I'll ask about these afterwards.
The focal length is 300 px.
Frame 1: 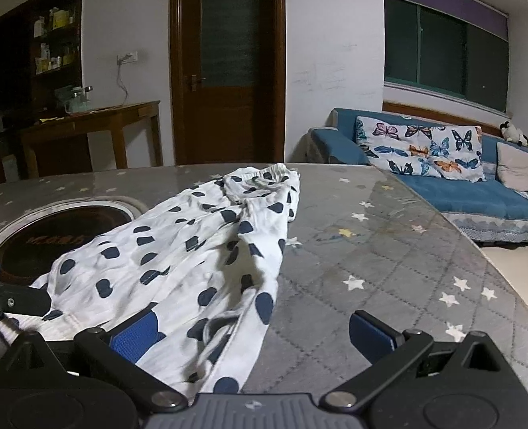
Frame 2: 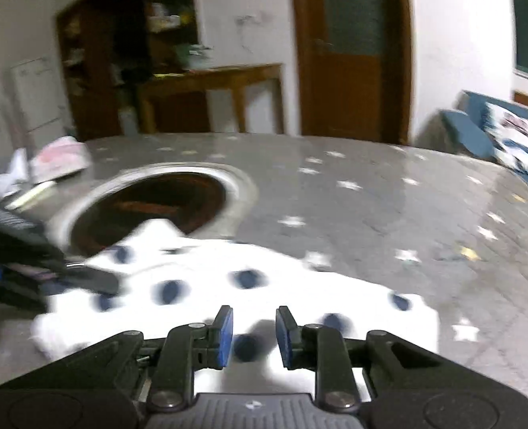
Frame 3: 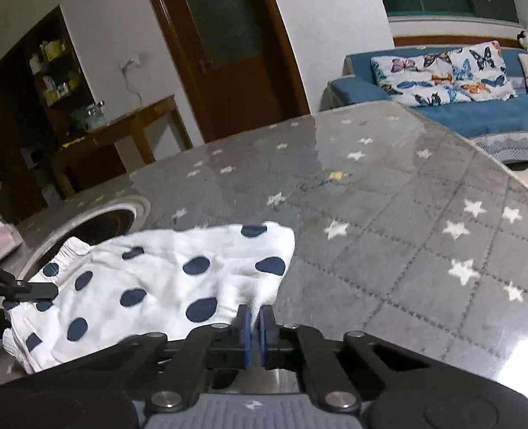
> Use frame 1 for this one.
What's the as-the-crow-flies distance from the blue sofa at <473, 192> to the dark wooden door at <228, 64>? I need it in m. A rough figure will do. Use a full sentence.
The real-world distance between the blue sofa at <473, 192> and the dark wooden door at <228, 64> is approximately 2.0 m.
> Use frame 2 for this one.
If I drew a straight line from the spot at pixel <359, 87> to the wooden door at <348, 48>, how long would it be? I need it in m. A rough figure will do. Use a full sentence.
Going straight from the spot at pixel <359, 87> to the wooden door at <348, 48> covers 0.3 m.
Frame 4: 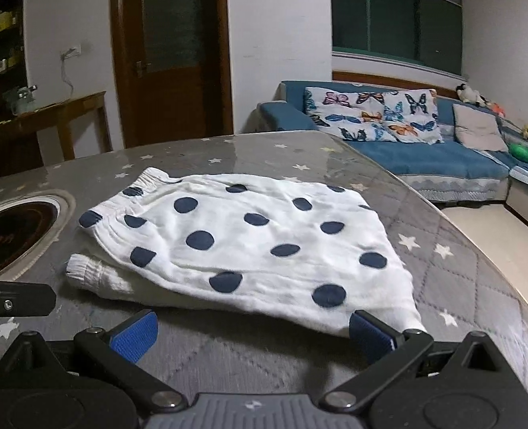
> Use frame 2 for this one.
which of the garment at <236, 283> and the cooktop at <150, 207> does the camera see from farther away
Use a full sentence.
Comparing the cooktop at <150, 207> and the garment at <236, 283>, the more distant object is the cooktop.
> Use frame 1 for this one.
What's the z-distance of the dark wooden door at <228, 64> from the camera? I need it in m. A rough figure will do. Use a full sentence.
The dark wooden door at <228, 64> appears at a camera distance of 2.2 m.
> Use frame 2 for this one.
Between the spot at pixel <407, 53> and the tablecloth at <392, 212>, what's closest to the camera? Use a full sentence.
Of the spot at pixel <407, 53> and the tablecloth at <392, 212>, the shallower in depth is the tablecloth at <392, 212>.
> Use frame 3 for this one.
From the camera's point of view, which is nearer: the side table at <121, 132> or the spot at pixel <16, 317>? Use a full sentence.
Between the side table at <121, 132> and the spot at pixel <16, 317>, the lens is nearest to the spot at pixel <16, 317>.
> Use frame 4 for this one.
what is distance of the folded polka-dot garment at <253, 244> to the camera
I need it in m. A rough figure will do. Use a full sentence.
The distance from the camera to the folded polka-dot garment at <253, 244> is 0.2 m.
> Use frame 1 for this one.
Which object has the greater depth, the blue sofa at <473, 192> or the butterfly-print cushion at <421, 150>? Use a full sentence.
Measured from the camera, the farther of the blue sofa at <473, 192> and the butterfly-print cushion at <421, 150> is the butterfly-print cushion.
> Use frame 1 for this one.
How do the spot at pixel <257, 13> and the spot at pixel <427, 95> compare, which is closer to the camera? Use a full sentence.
Of the spot at pixel <427, 95> and the spot at pixel <257, 13>, the one nearer the lens is the spot at pixel <257, 13>.
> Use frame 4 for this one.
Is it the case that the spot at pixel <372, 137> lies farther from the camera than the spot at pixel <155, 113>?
no
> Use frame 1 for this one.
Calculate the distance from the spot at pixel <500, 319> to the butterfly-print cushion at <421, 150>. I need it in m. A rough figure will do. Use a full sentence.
The real-world distance between the spot at pixel <500, 319> and the butterfly-print cushion at <421, 150> is approximately 2.0 m.
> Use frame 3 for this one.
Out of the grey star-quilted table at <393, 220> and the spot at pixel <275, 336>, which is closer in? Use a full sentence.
Of the two, the grey star-quilted table at <393, 220> and the spot at pixel <275, 336>, the one nearest the camera is the spot at pixel <275, 336>.
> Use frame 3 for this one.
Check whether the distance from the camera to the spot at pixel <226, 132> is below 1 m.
no
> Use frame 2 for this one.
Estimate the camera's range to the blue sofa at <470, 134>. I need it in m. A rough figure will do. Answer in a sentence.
The camera's distance to the blue sofa at <470, 134> comes out to 1.1 m.
